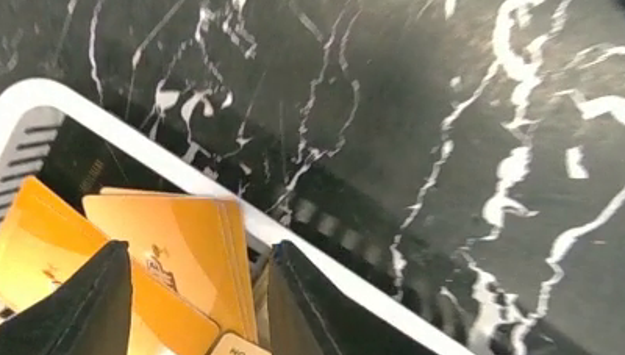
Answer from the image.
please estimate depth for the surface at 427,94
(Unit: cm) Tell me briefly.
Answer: Approximately 24.6 cm.
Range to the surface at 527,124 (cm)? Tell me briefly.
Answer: I'd estimate 24.5 cm.
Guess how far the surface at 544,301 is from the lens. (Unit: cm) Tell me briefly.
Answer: Around 25.6 cm.
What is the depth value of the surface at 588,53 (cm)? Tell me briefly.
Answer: 23.9 cm.
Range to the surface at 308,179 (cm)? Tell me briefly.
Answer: About 25.7 cm from the camera.
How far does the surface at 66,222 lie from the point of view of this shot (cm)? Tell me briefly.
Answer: I'd estimate 23.7 cm.
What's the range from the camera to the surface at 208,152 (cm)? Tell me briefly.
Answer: About 25.9 cm from the camera.
